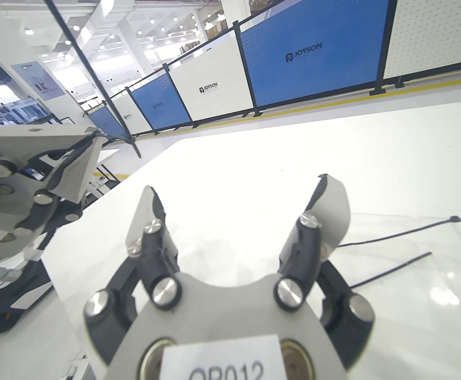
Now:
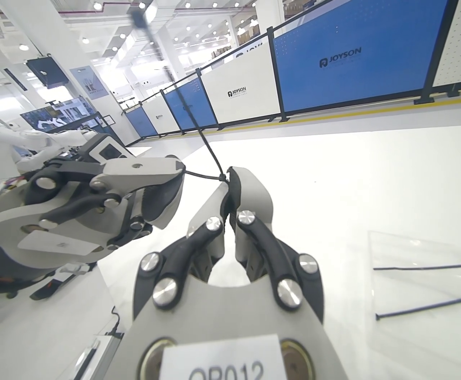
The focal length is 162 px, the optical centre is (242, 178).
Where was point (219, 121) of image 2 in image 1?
[193, 119]
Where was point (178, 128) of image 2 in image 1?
[149, 127]
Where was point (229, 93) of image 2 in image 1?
[201, 89]
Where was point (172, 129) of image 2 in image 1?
[144, 129]
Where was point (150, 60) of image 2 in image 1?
[111, 55]
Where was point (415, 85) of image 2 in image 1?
[369, 78]
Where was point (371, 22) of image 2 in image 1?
[330, 18]
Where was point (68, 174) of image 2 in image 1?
moved
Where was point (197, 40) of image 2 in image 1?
[163, 34]
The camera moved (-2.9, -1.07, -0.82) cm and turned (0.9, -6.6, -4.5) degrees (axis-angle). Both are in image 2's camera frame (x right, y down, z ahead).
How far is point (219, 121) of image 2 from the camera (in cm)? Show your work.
Same point in image 1: (193, 119)
Lens distortion: small
With the camera's turn undone = (193, 119) rotated by (-0.9, 6.6, 4.5) degrees = (217, 121)
Shift in x = 217 - 219 = -2 px, too small to triangulate
Depth ≈ 274.5 cm
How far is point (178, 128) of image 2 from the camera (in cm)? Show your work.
Same point in image 1: (149, 127)
Lens distortion: small
With the camera's turn undone = (149, 127) rotated by (-0.9, 6.6, 4.5) degrees = (177, 126)
Shift in y = 126 - 128 = -2 px, too small to triangulate
Depth ≈ 341.9 cm
